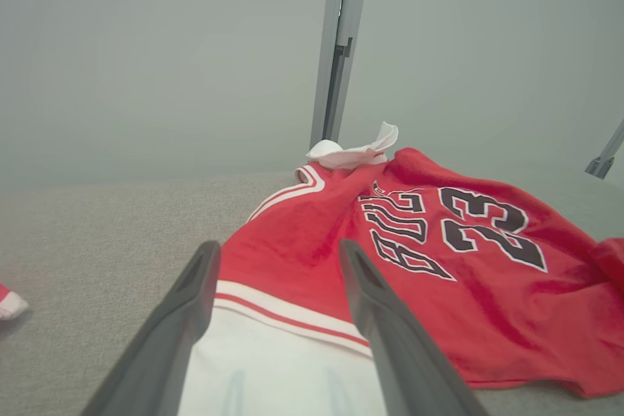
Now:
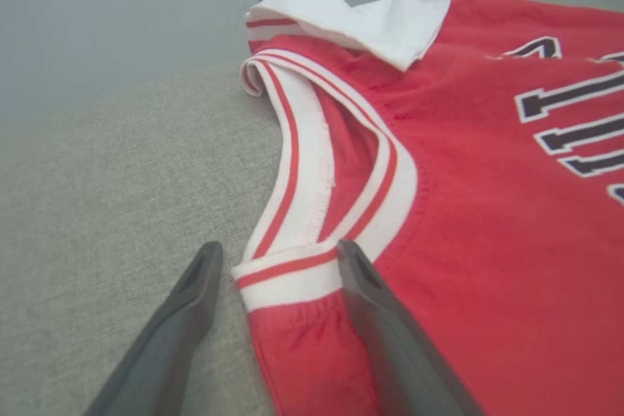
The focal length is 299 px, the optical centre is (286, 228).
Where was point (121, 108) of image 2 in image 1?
[234, 188]
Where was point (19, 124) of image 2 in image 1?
[175, 184]
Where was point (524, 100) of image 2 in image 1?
[446, 223]
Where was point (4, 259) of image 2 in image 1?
[182, 244]
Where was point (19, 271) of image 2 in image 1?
[191, 250]
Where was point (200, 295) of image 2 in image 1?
on the gripper
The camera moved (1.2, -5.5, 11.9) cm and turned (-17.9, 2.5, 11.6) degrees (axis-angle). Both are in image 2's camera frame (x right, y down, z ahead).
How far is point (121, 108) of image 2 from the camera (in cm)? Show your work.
Same point in image 1: (234, 188)
Lens distortion: small
Without the rotation = (234, 188) rotated by (17.9, -2.5, -11.6) degrees = (197, 100)
Disparity in x = 197 − 121 = 76 px
Pixels from centre = 197 − 286 = -89 px
Depth = (focal length × move right − pixels from centre × move ahead) / disparity = (299 × 1.2 − (-89) × 11.9) / 76 = (358.8 − (-1059.1)) / 76 = 1417.9 / 76 = 18.7 cm
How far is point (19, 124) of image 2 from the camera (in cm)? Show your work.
Same point in image 1: (175, 184)
Lens distortion: too large to triangulate
Depth by eye ≈ 17.9 cm
